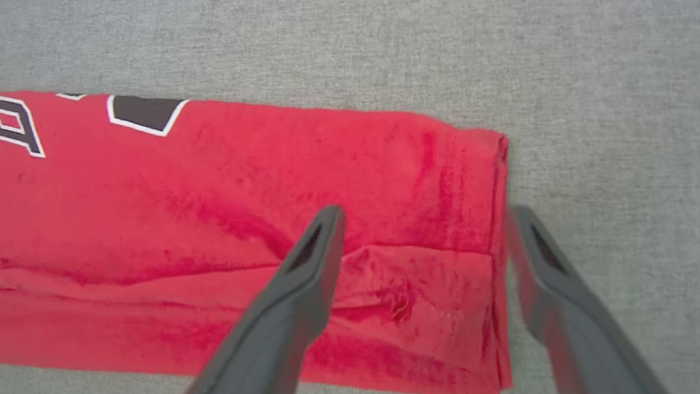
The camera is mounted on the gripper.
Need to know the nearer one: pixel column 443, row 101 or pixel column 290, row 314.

pixel column 290, row 314

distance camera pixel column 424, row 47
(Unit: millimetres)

182

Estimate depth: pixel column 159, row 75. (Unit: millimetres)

224

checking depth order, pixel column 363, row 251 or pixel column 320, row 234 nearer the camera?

pixel column 320, row 234

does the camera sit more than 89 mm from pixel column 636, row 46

yes

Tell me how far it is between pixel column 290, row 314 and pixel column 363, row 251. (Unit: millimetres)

89

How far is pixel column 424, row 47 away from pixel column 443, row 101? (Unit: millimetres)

27

